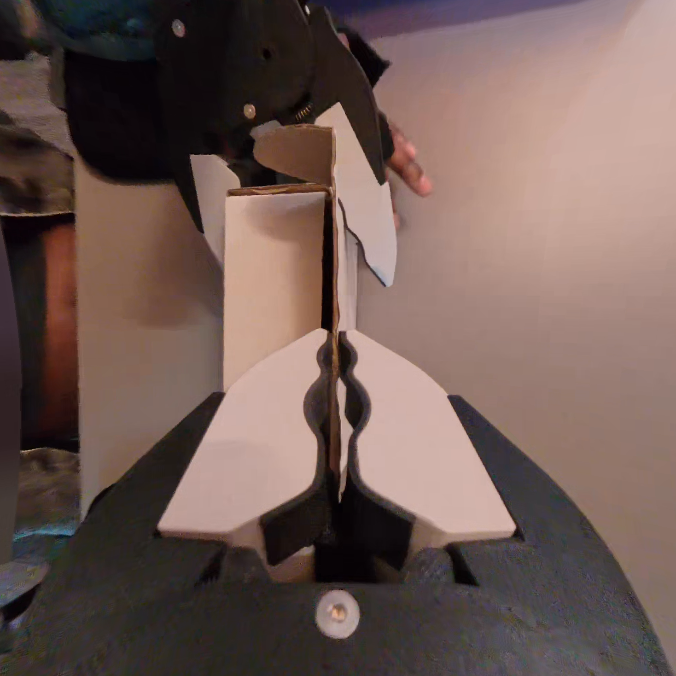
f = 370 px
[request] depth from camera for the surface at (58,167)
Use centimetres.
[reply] Approximately 36.1 cm
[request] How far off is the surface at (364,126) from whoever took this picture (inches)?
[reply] Approximately 6.9 in
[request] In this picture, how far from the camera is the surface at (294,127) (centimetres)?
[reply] Approximately 16.9 cm
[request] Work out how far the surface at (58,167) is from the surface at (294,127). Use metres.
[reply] Approximately 0.320 m
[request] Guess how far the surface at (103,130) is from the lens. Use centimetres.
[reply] Approximately 29.0 cm
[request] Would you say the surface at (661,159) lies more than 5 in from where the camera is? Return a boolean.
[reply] True
